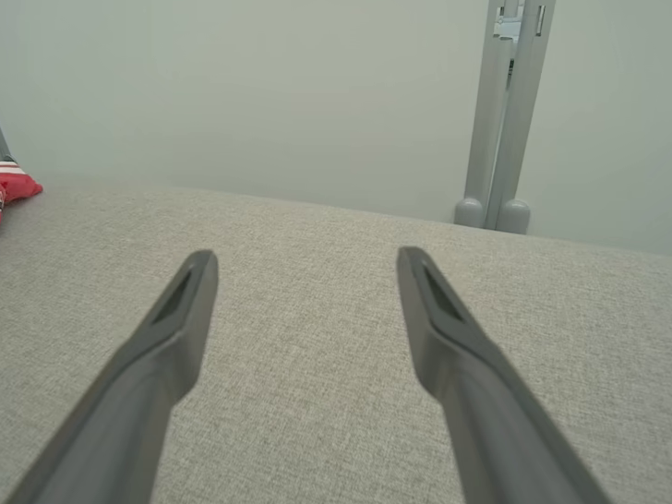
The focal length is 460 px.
Estimate the camera's range to point (221, 428). Give it in inches. Tell me briefly. -> Depth: 8.3 inches.
Estimate the camera's range to point (654, 182). Give it in inches. Tell me briefly. -> Depth: 22.9 inches.
Estimate the camera's range to point (353, 57). Give it in inches. Tell me briefly. -> Depth: 23.8 inches.
Estimate the camera's range to point (115, 263). Give it in inches. Tell me briefly. -> Depth: 12.5 inches.
Estimate the camera's range to point (50, 168). Give it in inches. Tell me briefly. -> Depth: 33.3 inches.
Estimate the camera's range to point (27, 232). Give it in inches. Tell me briefly. -> Depth: 14.2 inches.
